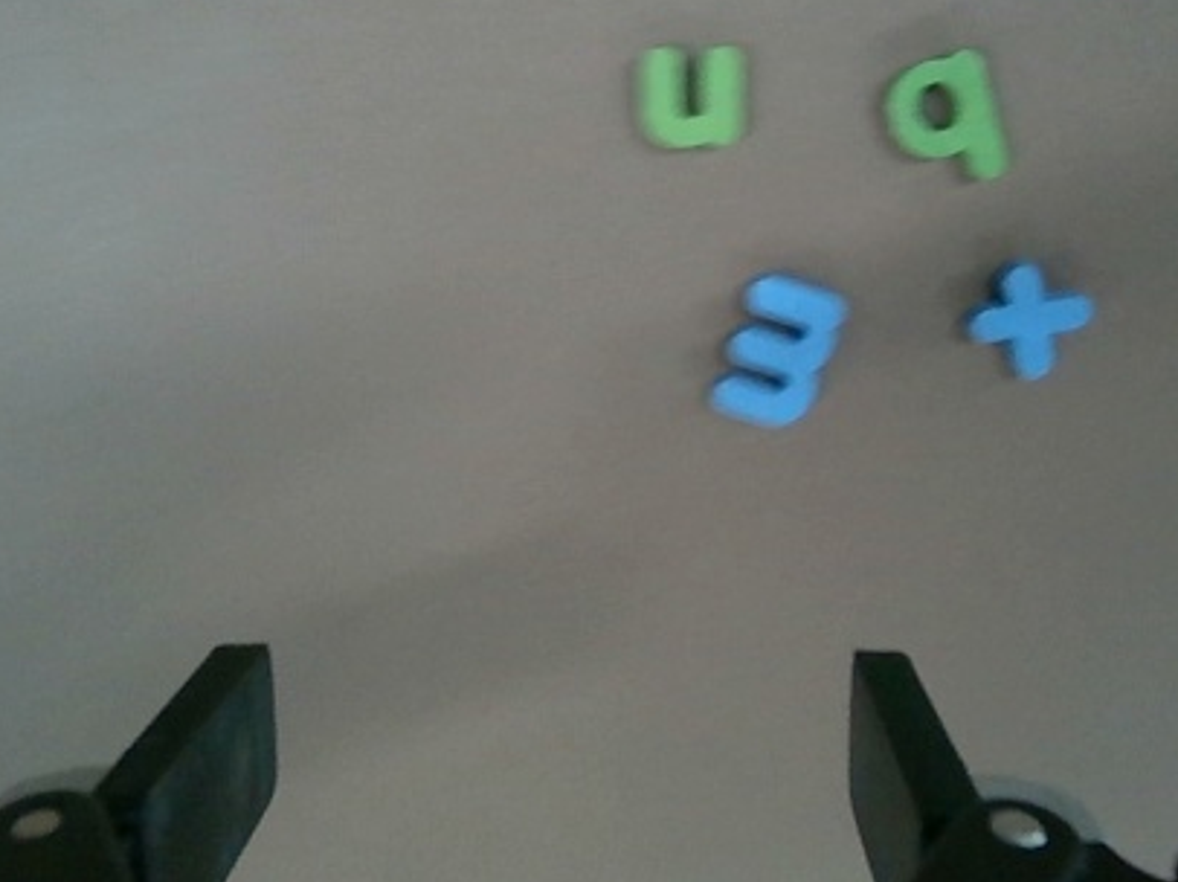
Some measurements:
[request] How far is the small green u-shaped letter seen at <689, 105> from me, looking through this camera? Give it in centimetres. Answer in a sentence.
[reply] The range from the camera to the small green u-shaped letter seen at <689, 105> is 27.8 centimetres.
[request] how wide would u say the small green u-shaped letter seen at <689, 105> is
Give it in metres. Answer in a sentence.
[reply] The real-world width of the small green u-shaped letter seen at <689, 105> is close to 0.026 metres.
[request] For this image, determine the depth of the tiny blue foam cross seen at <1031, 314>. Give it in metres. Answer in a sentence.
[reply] From the lens, the tiny blue foam cross seen at <1031, 314> is about 0.283 metres away.
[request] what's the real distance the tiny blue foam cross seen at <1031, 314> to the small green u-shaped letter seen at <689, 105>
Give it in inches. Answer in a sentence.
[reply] The real-world distance between the tiny blue foam cross seen at <1031, 314> and the small green u-shaped letter seen at <689, 105> is approximately 4.0 inches.
